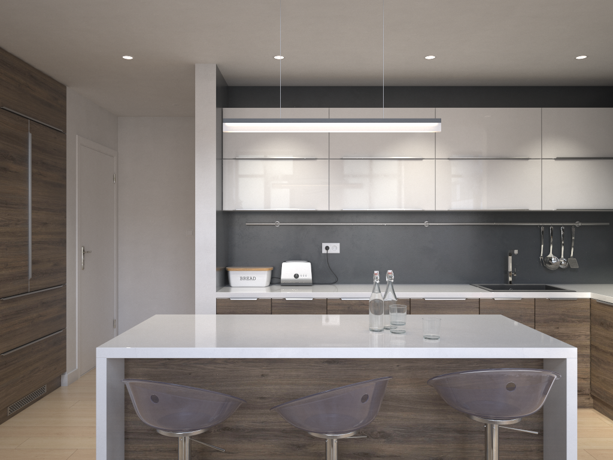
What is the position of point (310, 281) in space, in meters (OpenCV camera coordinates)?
(0.03, 0.41, 4.25)

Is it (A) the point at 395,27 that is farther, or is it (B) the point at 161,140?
(B) the point at 161,140

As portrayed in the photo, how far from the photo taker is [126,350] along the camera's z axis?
6.66 feet

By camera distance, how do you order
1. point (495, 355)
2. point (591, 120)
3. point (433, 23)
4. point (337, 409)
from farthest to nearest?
point (591, 120)
point (433, 23)
point (495, 355)
point (337, 409)

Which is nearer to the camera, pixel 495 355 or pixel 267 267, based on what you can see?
pixel 495 355

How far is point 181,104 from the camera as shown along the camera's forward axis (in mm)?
5080

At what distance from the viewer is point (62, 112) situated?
14.3 feet

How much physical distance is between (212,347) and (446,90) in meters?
3.27

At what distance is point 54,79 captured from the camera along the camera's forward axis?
4.21m

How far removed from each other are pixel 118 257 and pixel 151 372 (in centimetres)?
367

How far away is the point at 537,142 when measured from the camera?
411cm

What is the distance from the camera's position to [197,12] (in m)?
2.94

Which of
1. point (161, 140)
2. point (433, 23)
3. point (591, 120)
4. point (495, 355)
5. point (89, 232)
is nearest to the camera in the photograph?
point (495, 355)

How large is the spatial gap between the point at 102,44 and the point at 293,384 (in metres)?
2.54

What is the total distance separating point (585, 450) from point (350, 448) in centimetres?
176

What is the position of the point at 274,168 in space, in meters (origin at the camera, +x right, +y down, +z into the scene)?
(-0.25, -0.48, 4.11)

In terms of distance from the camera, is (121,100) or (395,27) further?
(121,100)

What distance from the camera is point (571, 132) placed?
4108 millimetres

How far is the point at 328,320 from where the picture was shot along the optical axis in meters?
2.65

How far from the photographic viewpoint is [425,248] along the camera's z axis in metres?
4.43

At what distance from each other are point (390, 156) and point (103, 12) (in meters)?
2.22

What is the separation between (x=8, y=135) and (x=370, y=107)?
2711 mm

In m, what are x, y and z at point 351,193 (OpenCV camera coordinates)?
(0.35, -0.28, 4.11)
